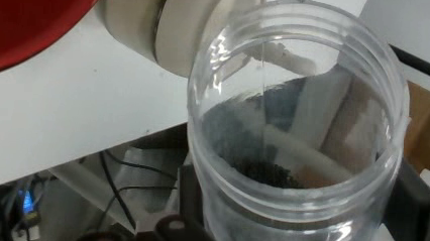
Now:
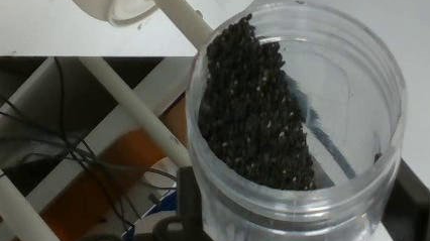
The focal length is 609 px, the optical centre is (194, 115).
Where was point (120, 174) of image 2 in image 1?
hidden
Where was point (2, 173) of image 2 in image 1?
out of view
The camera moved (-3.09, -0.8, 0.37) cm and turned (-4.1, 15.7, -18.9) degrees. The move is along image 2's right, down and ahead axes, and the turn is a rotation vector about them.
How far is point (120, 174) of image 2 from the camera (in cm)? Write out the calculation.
In image 1: hidden, so can't triangulate
Depth ≈ 135.9 cm
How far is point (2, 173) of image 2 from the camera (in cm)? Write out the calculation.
In image 1: out of view, so can't triangulate
Depth ≈ 85.9 cm
